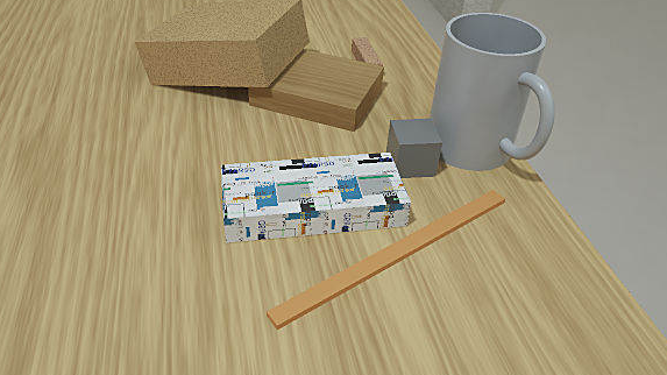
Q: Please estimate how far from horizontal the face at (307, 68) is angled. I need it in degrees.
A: 0
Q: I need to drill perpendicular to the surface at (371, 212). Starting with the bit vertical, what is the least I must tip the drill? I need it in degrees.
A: 90
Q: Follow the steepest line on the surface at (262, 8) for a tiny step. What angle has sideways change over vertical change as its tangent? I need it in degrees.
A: 77
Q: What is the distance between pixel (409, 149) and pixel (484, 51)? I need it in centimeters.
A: 9
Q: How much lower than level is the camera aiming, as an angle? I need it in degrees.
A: 41
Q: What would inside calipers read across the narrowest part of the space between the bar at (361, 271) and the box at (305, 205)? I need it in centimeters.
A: 1
